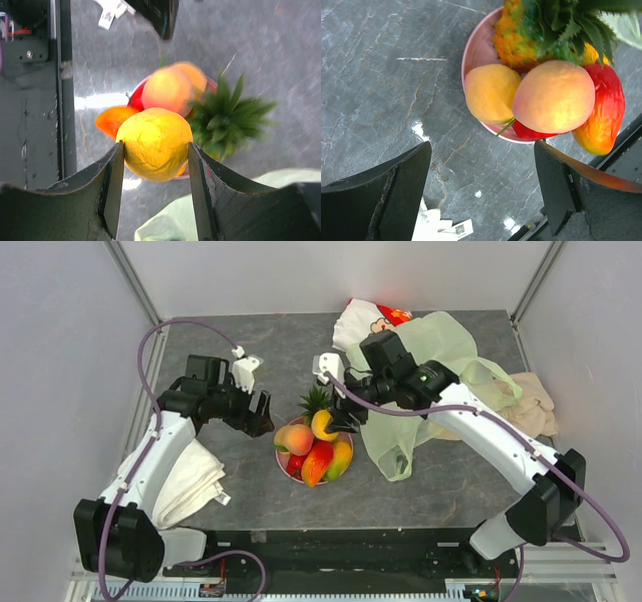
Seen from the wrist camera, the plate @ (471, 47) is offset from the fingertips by 0.6 in left.
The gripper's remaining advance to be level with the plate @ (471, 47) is 6.5 in.
